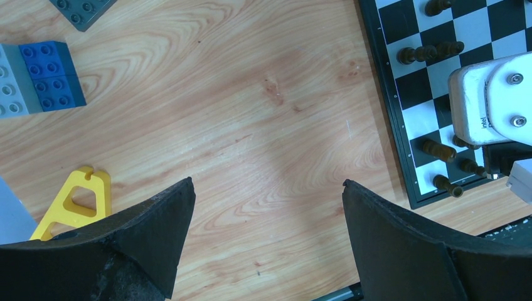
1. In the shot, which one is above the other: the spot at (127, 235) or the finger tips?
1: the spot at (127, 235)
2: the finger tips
2
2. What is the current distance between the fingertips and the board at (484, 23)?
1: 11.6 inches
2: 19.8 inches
1
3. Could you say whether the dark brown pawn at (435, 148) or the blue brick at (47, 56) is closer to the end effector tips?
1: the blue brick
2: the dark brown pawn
2
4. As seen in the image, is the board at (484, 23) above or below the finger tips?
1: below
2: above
2
